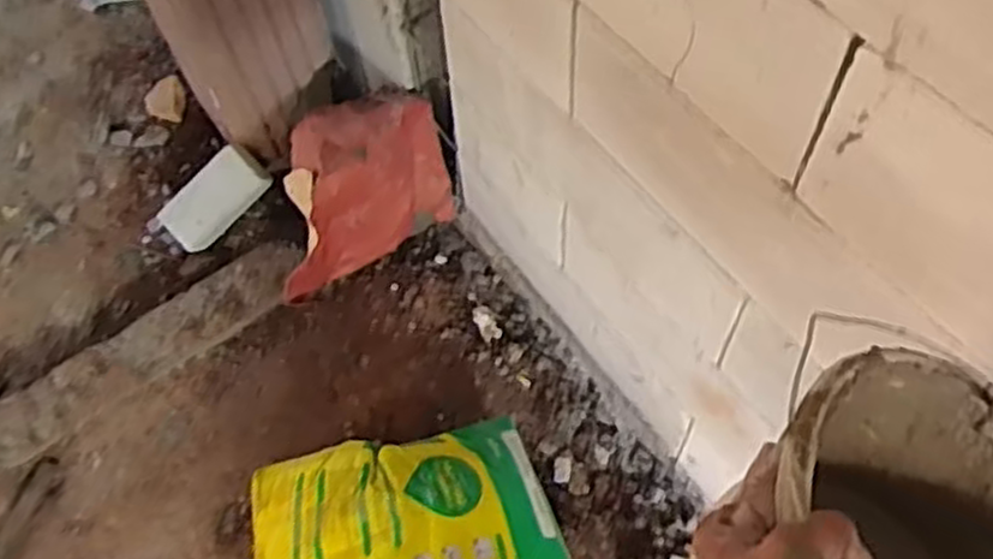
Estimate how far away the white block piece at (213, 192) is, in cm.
172.2
